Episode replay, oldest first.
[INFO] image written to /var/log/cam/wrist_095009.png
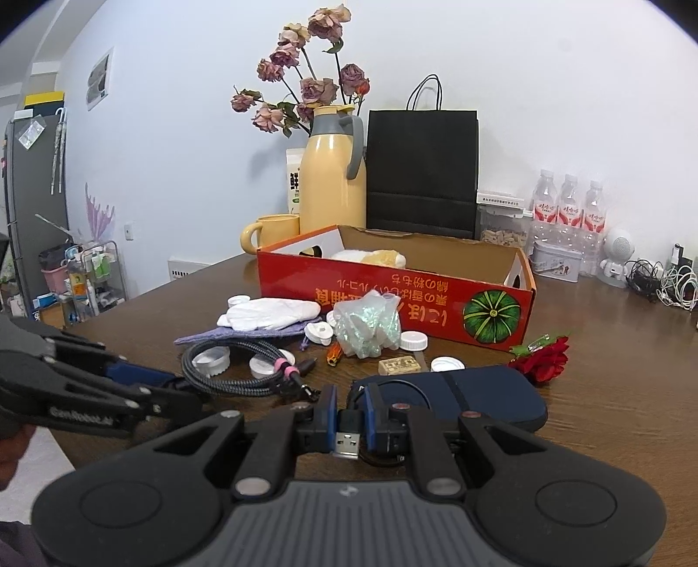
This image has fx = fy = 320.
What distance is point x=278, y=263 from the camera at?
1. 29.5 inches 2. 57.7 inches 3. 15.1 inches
3.

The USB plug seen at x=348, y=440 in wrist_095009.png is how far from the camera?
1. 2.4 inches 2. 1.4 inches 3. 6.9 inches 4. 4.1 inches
4.

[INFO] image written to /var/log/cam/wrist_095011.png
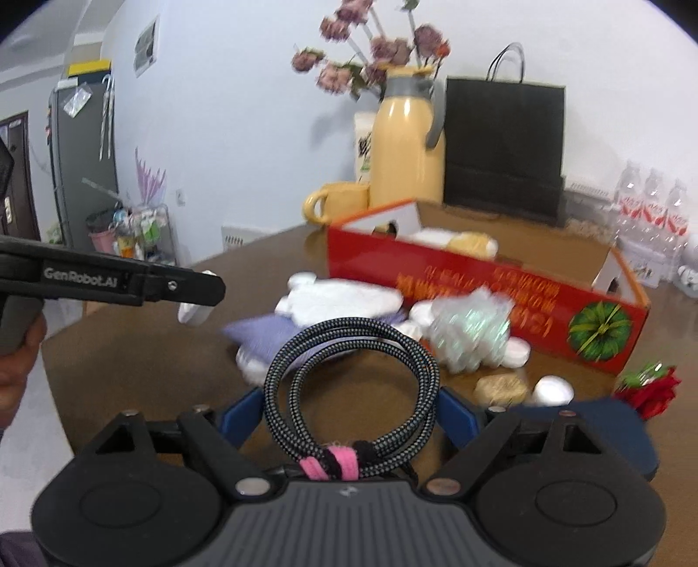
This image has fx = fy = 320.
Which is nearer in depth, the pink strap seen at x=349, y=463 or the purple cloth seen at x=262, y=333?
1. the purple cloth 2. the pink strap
2.

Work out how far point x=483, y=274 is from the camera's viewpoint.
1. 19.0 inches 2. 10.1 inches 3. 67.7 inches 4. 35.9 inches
2.

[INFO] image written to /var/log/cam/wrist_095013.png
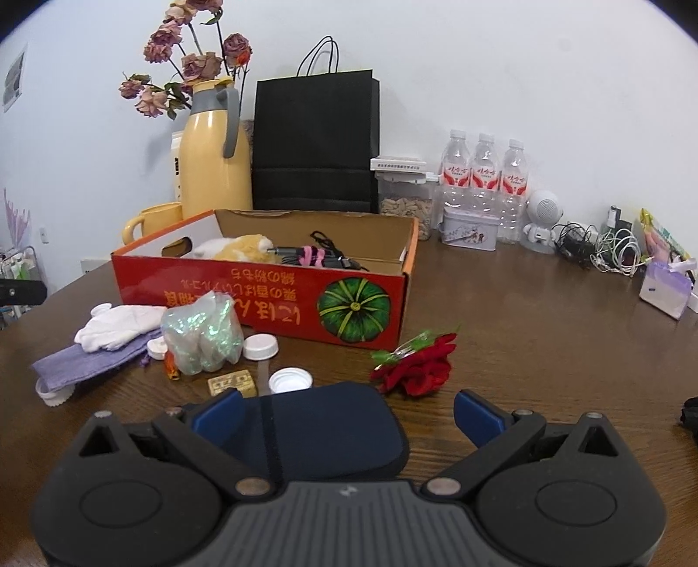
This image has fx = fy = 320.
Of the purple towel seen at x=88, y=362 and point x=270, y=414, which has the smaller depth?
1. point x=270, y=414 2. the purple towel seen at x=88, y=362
1.

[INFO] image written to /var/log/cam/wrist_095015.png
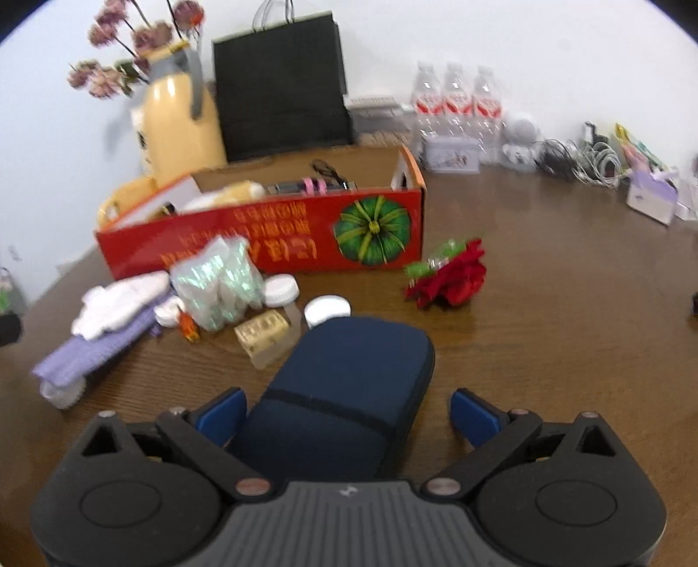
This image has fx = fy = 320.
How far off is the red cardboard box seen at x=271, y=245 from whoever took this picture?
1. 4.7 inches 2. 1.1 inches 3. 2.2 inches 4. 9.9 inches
4.

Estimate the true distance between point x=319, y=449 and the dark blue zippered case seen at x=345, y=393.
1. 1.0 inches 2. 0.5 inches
1.

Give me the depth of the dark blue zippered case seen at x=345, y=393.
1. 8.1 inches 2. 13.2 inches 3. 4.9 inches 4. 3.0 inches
3.

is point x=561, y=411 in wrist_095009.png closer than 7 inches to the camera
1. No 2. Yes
1.

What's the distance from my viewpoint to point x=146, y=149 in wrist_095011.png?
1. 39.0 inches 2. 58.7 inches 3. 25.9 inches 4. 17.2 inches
2.

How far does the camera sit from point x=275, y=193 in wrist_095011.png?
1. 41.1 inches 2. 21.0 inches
1.

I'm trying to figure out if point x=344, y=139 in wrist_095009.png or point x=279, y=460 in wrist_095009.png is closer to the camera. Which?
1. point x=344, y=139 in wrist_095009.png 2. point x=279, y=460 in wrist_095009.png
2.

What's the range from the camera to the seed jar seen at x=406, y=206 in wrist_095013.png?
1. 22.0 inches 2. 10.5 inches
1.

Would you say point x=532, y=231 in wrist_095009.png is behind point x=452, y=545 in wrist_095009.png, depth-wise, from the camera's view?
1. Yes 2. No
1.

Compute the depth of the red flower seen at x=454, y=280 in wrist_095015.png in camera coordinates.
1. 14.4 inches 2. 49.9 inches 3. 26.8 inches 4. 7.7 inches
4.

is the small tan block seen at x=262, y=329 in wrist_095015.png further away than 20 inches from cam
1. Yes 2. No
2.

